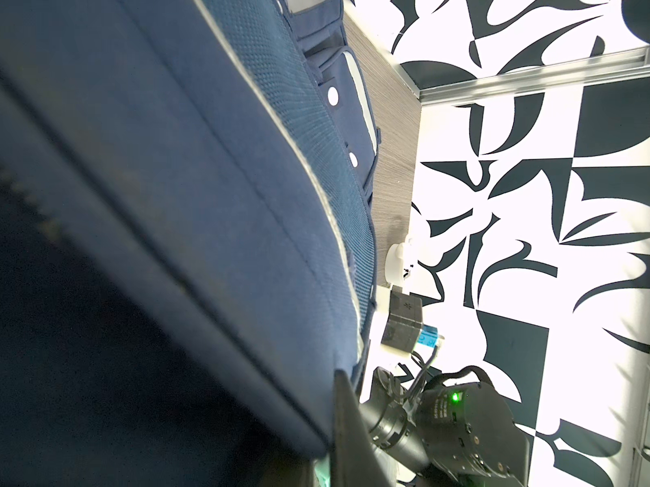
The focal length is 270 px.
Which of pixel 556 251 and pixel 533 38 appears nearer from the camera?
pixel 533 38

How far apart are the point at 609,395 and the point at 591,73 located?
0.567 metres

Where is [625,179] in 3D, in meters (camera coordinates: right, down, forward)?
(0.545, -0.108, 0.507)

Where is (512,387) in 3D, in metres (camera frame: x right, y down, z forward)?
(0.407, 0.294, 0.620)

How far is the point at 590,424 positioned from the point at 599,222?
14.26 inches

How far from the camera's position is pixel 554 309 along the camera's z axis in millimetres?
573

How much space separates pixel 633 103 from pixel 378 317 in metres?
0.661

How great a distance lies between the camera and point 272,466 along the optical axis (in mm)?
62

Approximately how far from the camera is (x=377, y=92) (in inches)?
18.85

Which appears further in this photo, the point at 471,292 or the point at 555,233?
the point at 471,292

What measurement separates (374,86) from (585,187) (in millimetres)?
451

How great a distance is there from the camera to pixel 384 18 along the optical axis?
17.91 inches

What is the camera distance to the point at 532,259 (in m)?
0.592

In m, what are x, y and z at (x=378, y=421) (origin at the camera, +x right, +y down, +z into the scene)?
(0.046, 0.143, 0.244)

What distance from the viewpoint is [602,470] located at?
21.32 inches

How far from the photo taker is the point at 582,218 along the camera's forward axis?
54.3cm

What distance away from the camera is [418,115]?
25.12 inches

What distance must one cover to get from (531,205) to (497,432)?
0.540 metres

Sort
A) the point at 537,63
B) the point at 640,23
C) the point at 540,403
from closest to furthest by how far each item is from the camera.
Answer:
the point at 640,23
the point at 537,63
the point at 540,403

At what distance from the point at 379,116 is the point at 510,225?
0.374 meters

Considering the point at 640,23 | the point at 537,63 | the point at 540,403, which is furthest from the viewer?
the point at 540,403

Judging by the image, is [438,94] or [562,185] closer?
[562,185]

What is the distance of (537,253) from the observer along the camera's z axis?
58.5 centimetres
